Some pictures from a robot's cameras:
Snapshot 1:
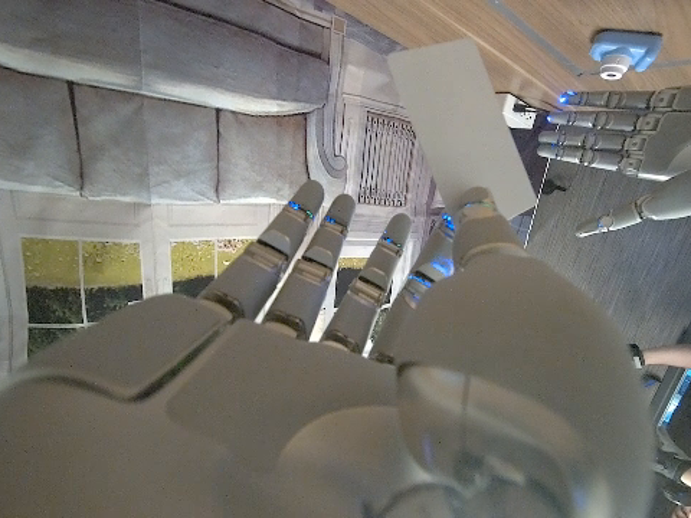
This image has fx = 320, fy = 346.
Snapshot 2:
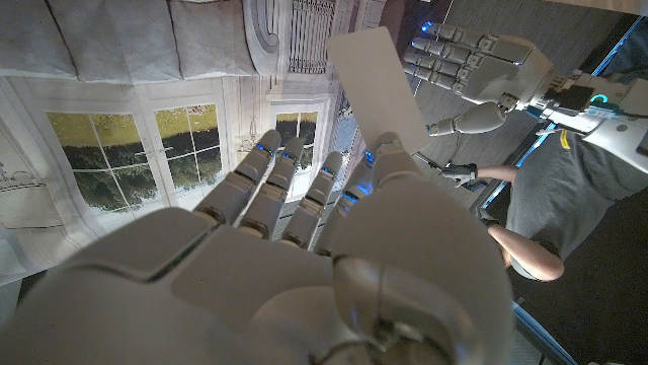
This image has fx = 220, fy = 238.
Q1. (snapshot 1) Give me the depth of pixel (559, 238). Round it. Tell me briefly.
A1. About 185 centimetres from the camera.

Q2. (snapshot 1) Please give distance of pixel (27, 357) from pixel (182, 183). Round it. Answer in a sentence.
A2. The distance is about 34 centimetres.

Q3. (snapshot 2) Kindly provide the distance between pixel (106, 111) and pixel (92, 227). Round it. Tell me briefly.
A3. Looks like 32 centimetres.

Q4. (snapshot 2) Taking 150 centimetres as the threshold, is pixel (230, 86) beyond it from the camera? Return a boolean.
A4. false

